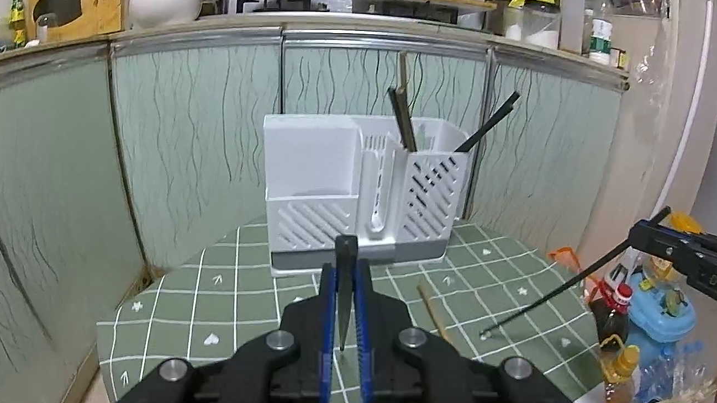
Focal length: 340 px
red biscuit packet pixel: Not in this picture
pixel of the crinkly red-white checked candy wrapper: No crinkly red-white checked candy wrapper in this image
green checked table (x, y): (x=243, y=302)
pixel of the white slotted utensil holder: (x=364, y=191)
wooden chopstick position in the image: (x=433, y=312)
